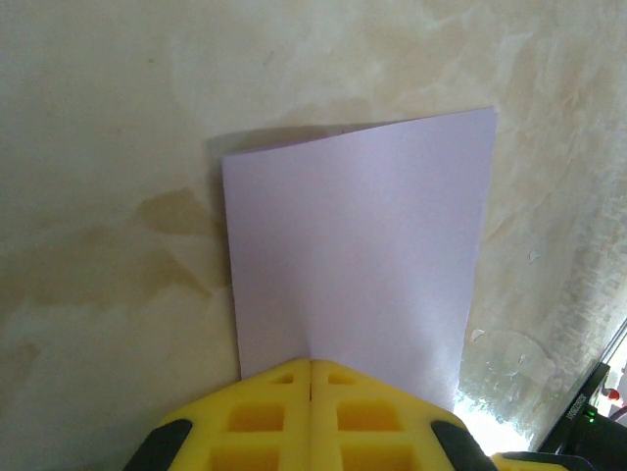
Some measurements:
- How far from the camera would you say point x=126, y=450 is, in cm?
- 6.8 centimeters
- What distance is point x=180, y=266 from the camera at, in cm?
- 6.5 centimeters
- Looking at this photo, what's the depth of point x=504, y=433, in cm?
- 24.0 centimeters
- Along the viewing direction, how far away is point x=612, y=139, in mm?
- 216 millimeters
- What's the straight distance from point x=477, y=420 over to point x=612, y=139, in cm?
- 17.3 centimeters
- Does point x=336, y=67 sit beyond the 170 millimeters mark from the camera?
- no
